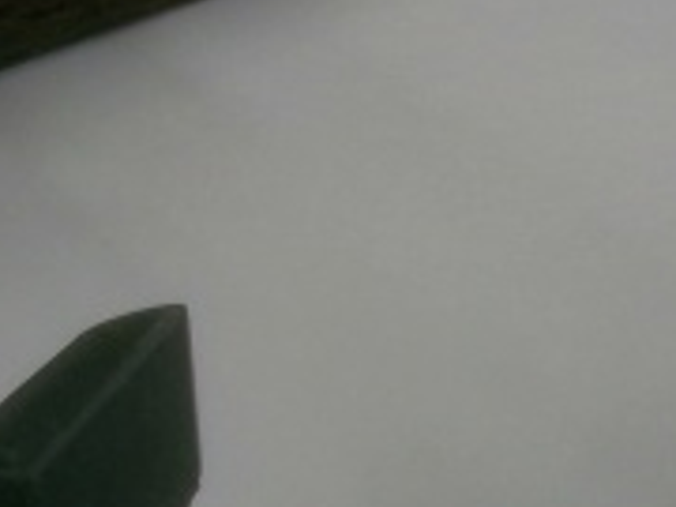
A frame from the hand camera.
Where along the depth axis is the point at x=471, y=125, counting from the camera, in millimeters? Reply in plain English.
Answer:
The distance from the camera to the point at x=471, y=125 is 334 millimeters.
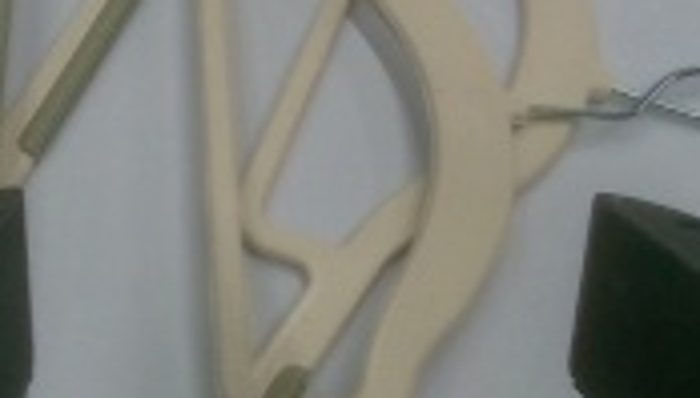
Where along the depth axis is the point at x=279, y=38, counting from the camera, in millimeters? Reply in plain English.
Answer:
The distance from the camera to the point at x=279, y=38 is 223 millimeters.
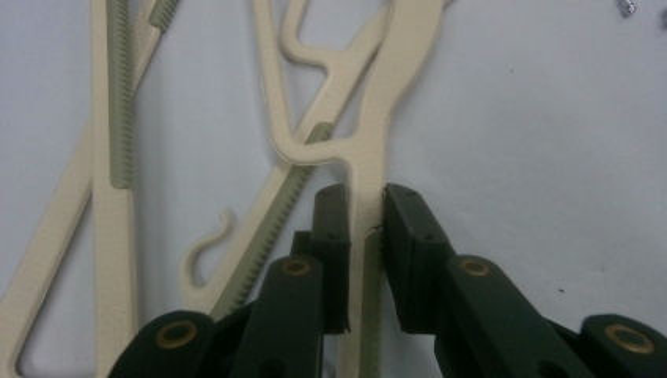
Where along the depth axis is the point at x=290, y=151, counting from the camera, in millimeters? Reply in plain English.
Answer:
The distance from the camera to the point at x=290, y=151 is 95 millimeters.
